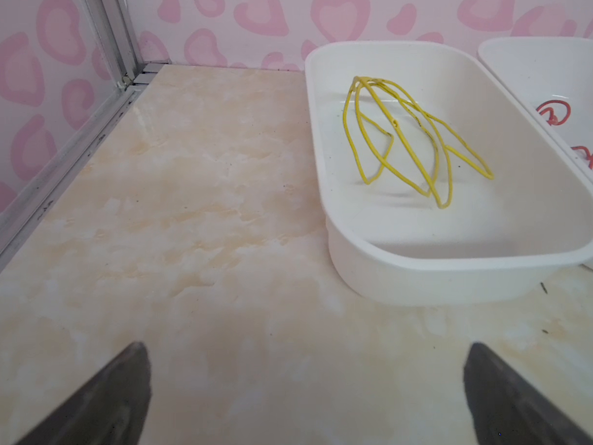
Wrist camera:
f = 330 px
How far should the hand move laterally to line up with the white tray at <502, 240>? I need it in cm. Right: 14.8 centimetres
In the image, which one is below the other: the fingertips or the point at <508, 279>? The fingertips
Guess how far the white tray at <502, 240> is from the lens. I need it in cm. Approximately 23.9 centimetres
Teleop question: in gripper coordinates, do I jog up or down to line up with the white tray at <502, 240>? Down
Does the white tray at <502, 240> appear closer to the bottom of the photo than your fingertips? No
